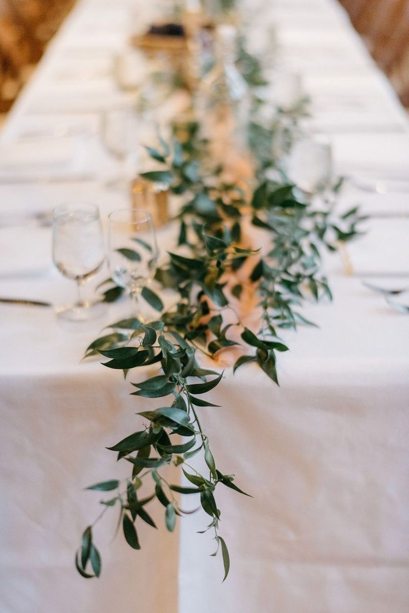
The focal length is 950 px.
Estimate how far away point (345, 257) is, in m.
1.544
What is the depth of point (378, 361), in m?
1.264
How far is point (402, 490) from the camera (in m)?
1.282
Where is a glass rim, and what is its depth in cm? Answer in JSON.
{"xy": [75, 207], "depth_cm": 143.4}
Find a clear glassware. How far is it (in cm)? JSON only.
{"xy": [224, 102], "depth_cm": 213.8}
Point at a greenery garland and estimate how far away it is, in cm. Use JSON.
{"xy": [204, 319], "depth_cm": 131.4}
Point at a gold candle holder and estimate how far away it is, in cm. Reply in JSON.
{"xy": [151, 199], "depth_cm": 166.9}
